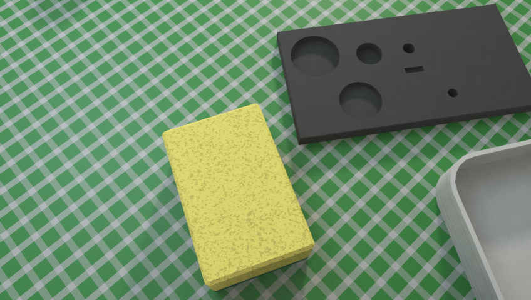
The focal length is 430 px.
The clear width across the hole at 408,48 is 0.9 cm.
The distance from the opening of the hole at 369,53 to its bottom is 0.8 cm.
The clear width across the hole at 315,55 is 3.7 cm.
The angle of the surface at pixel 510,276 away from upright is 90°.
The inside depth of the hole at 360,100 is 0.5 cm.
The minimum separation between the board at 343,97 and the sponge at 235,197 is 2.2 cm.
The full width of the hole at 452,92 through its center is 0.7 cm.
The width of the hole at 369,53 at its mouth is 1.9 cm.
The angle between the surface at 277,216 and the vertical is 90°.
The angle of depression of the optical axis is 66°.
